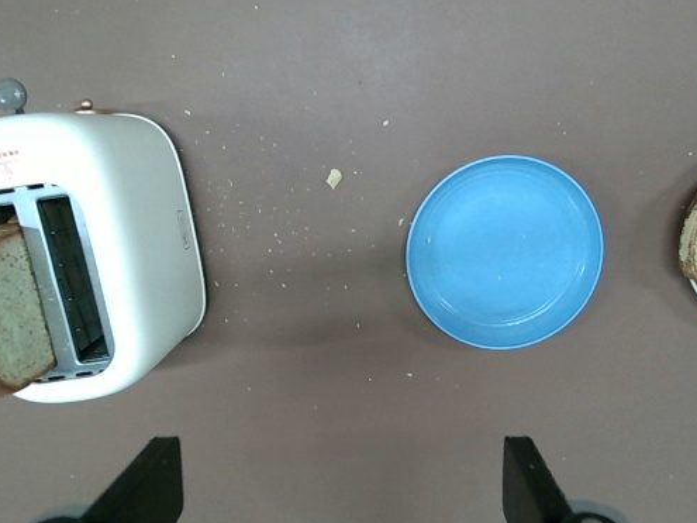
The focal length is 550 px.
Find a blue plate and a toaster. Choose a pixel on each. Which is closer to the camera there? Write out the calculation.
Blue plate: pixel (504, 248), depth ≈ 56.4 cm
Toaster: pixel (90, 182), depth ≈ 39.4 cm
Comparison: 39.4 < 56.4
Answer: toaster
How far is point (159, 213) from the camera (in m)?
0.47
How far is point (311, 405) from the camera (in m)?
0.60
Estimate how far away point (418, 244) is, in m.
0.55
